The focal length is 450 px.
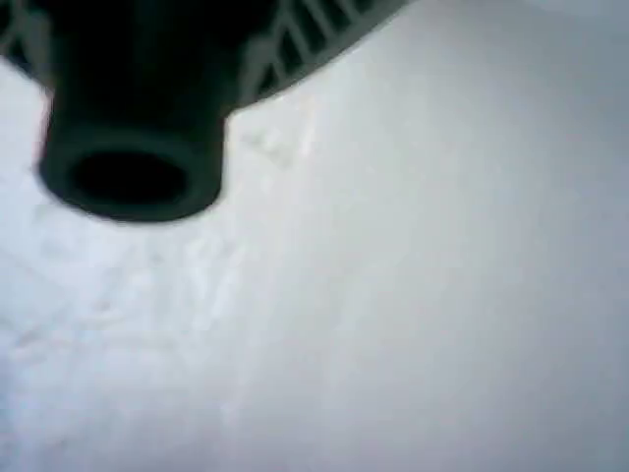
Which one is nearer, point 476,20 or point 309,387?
point 476,20

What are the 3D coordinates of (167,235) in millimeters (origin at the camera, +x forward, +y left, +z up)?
(208, 66, -3)

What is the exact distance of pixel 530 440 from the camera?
254 millimetres

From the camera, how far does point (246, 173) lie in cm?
19.7

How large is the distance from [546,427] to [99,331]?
24.8cm

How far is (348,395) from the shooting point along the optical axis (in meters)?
0.244

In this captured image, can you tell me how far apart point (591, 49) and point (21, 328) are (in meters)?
0.290

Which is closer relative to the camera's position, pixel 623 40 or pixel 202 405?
pixel 623 40

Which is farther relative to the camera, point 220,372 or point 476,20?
point 220,372

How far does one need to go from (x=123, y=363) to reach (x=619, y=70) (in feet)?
0.873

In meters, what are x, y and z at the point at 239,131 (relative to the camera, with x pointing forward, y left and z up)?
(0.189, 0.029, 0.041)

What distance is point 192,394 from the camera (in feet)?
0.804

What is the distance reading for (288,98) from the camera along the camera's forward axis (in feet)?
0.601

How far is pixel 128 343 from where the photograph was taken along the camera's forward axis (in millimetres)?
233

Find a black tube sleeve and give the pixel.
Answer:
(129, 147)

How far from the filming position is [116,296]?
0.728 ft

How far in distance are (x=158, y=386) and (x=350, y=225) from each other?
138 mm

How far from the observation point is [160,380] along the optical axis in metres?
0.242
